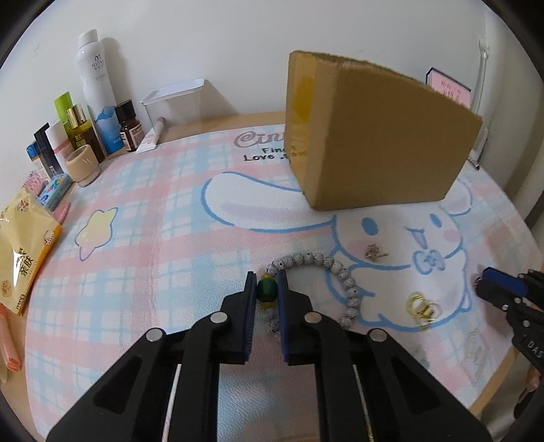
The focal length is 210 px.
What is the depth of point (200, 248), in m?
0.148
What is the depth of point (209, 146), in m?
0.244
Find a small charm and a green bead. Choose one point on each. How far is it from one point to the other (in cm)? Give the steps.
Small charm: pixel (373, 254), depth ≈ 14.5 cm
Green bead: pixel (267, 287), depth ≈ 11.8 cm
Difference in the image plane ≈ 8.1 cm
Depth difference = 14.5 − 11.8 = 2.7 cm
Total distance = √(difference in the image plane² + depth difference²) = √(8.1² + 2.7²) = 8.5 cm
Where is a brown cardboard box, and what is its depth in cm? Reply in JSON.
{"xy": [371, 135], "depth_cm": 11.4}
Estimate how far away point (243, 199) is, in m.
0.180
